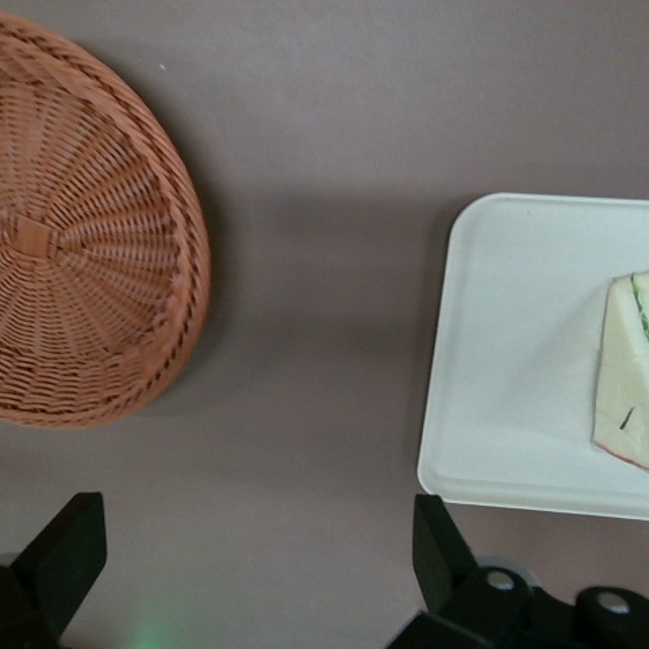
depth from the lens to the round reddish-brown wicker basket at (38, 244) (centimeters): 40.6
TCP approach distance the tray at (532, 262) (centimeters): 23.2
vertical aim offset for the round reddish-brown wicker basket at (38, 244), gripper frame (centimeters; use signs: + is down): -7.9
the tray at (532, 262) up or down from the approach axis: up
